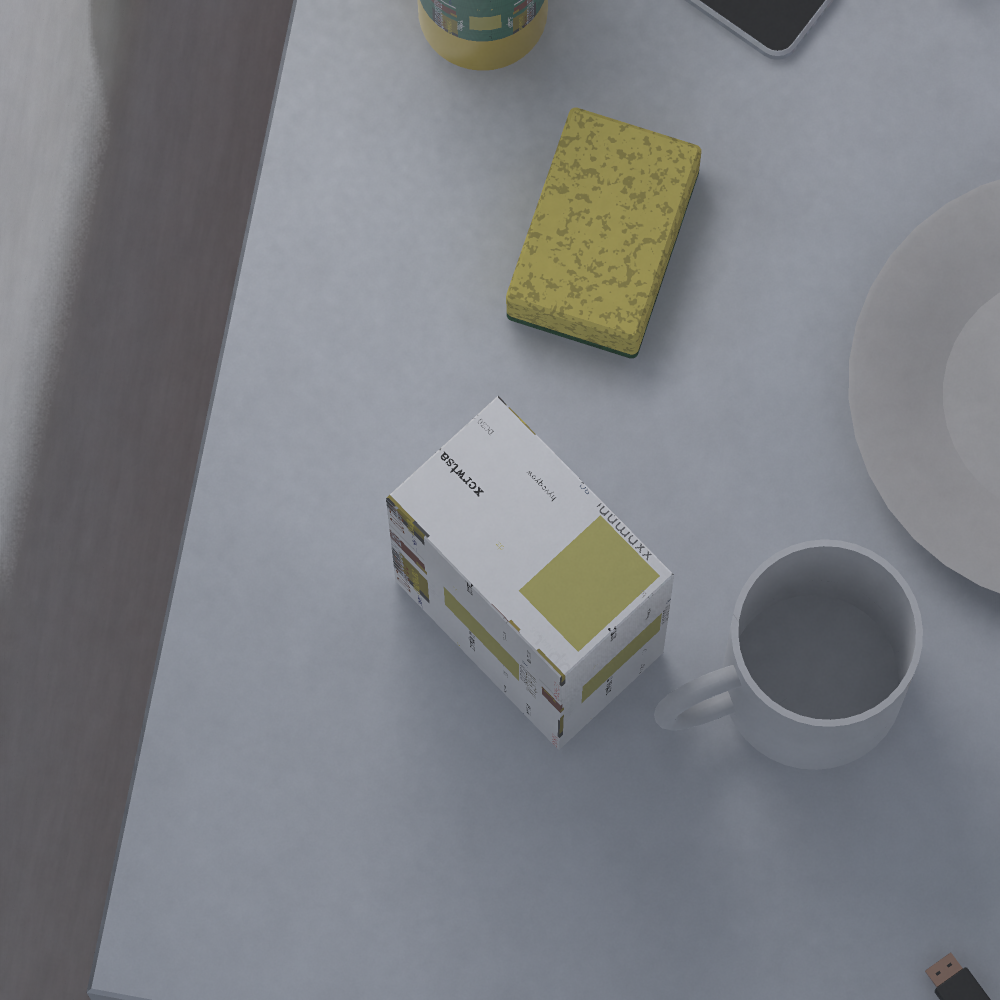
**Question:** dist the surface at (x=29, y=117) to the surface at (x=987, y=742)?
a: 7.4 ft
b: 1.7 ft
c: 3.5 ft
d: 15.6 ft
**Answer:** b: 1.7 ft

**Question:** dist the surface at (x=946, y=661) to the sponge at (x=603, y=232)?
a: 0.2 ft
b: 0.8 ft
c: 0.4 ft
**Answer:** b: 0.8 ft

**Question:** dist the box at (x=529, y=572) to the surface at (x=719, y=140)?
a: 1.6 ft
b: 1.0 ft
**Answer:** b: 1.0 ft

